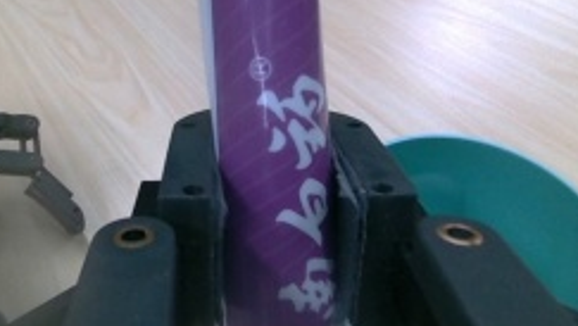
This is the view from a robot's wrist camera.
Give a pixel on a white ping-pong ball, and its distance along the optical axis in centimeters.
I don't see a white ping-pong ball.

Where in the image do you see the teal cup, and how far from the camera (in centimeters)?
(512, 222), 20.6 cm

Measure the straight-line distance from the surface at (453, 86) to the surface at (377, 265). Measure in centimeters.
It comes to 30.9 cm.

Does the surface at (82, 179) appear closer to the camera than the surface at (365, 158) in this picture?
no

